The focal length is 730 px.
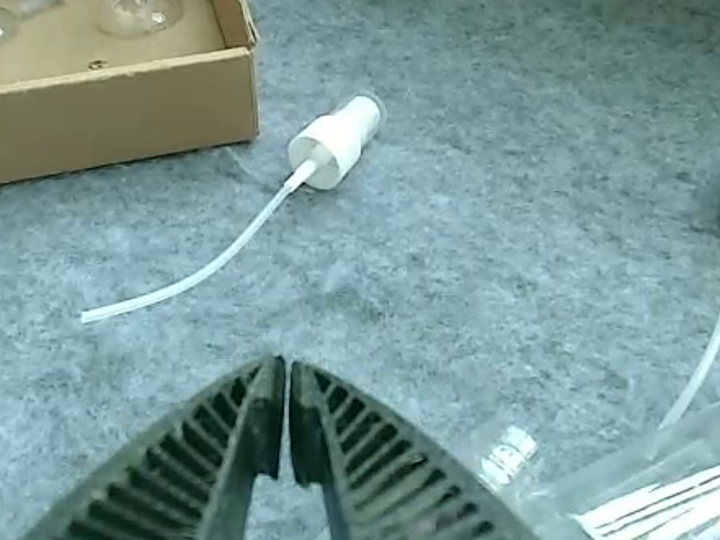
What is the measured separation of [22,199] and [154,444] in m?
0.194

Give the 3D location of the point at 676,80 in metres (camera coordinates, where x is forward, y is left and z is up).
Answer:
(0.322, -0.138, 0.083)

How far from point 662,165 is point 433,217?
95mm

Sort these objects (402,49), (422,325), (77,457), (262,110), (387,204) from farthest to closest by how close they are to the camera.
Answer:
(402,49)
(262,110)
(387,204)
(422,325)
(77,457)

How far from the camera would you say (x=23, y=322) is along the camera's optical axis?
23.1cm

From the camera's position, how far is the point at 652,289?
24.8cm

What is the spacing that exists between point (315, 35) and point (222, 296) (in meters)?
0.156

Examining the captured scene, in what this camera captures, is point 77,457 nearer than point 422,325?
Yes

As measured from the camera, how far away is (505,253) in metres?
0.255

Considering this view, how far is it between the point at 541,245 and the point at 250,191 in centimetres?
10.6

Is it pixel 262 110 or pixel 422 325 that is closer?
pixel 422 325

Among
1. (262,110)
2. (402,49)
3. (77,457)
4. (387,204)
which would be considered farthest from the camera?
(402,49)

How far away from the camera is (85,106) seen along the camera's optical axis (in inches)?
9.81

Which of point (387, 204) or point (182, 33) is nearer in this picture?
point (387, 204)

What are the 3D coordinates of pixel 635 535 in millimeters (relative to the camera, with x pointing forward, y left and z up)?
(195, -71, -68)

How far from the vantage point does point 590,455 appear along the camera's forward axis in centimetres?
20.9

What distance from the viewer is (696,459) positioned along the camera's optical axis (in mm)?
210

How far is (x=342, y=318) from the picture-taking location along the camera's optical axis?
0.235 metres

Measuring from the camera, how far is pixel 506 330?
23.5cm

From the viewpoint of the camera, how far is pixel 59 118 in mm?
250

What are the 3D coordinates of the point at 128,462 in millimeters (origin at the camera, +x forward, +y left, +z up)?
(97, 30, -25)

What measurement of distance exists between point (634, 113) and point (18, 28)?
27.6 cm

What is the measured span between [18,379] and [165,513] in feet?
0.487
